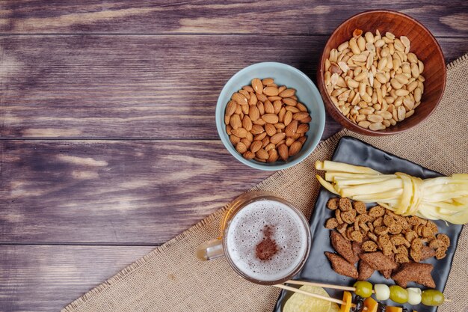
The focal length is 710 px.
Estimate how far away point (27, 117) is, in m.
0.836
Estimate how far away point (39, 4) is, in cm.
84.0
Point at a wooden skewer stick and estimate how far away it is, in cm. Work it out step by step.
Position in the image: (323, 285)
Edges: (285, 281), (374, 291)
Apparent size = √((374 - 285)² + (291 - 281)²) = 90 px
True size ≈ 10.1 cm
Depth = focal length · true size / apparent size = 710 · 10.1 / 90 = 79.7 cm
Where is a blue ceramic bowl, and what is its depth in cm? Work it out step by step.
Position in the image: (279, 79)
Edges: (226, 84), (323, 131)
Apparent size = √((323 - 226)² + (131 - 84)²) = 108 px
True size ≈ 12.0 cm
Depth = focal length · true size / apparent size = 710 · 12.0 / 108 = 78.9 cm
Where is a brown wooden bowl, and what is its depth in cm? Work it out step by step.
Position in the image: (417, 48)
Edges: (336, 28), (441, 97)
Apparent size = √((441 - 336)² + (97 - 28)²) = 126 px
True size ≈ 13.8 cm
Depth = focal length · true size / apparent size = 710 · 13.8 / 126 = 77.8 cm
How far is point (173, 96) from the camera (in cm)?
83.5
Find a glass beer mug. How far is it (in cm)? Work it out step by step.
Position in the image: (262, 238)
Edges: (203, 242), (309, 239)
Apparent size = √((309 - 203)² + (242 - 239)²) = 106 px
True size ≈ 11.7 cm
Depth = focal length · true size / apparent size = 710 · 11.7 / 106 = 78.4 cm
